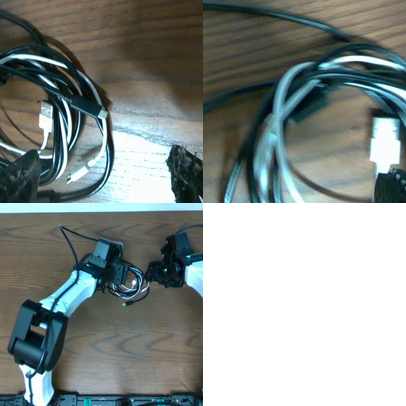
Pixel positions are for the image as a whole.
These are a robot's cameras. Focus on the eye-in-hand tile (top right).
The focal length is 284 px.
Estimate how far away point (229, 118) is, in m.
0.156
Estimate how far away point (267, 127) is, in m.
0.156
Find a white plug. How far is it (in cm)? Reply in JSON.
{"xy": [384, 140], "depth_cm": 17.0}
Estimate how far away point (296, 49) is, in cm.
17.0
